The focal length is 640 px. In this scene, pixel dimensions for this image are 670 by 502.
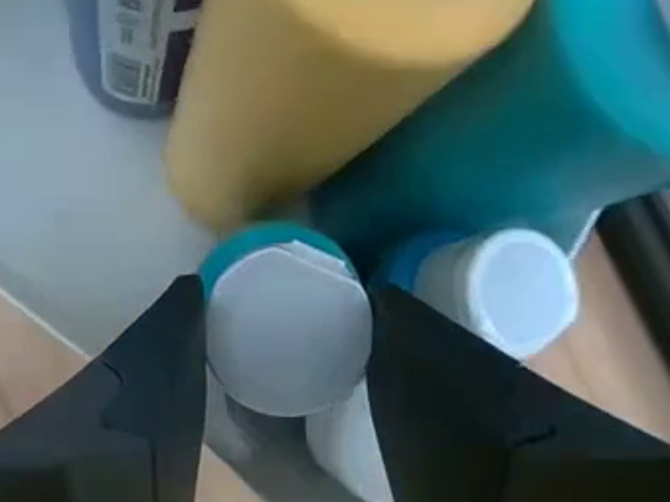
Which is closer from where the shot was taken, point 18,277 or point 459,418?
point 459,418

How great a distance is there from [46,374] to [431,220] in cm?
13.0

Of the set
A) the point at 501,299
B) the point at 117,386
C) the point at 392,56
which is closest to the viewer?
the point at 117,386

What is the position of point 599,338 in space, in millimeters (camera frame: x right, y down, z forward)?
(100, 33, 263)

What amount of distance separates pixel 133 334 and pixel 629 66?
83mm

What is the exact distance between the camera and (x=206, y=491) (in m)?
0.209

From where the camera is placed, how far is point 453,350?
0.082 m

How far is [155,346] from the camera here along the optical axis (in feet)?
0.248

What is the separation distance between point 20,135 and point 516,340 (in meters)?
0.166

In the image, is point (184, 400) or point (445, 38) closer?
point (184, 400)

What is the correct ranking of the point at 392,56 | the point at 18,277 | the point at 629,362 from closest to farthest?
the point at 392,56
the point at 18,277
the point at 629,362

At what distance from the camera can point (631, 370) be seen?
0.266 meters

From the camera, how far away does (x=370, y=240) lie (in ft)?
0.626

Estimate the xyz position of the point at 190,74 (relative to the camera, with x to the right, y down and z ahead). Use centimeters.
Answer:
(-3.3, -4.1, 14.4)

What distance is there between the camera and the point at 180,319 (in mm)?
85

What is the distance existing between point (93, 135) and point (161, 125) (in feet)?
0.077

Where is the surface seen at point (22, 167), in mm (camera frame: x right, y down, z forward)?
(-104, -28, 201)

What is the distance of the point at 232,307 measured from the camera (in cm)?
10.0

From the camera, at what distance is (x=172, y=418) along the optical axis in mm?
68

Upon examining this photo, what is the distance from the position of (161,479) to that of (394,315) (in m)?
0.042

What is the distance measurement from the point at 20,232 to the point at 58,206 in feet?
0.049

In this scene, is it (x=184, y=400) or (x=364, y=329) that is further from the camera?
(x=364, y=329)

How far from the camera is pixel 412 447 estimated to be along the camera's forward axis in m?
0.088
